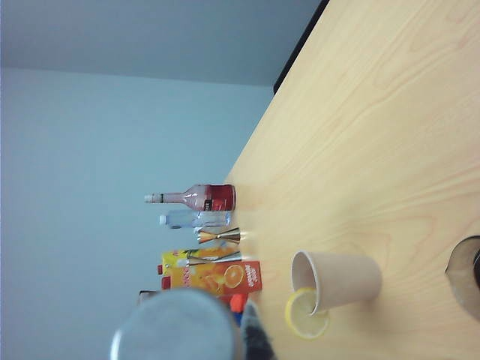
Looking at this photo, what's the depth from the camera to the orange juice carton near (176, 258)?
Around 42.4 in.
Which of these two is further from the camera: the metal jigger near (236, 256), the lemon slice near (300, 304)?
The metal jigger.
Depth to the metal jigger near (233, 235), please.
Around 42.2 in.
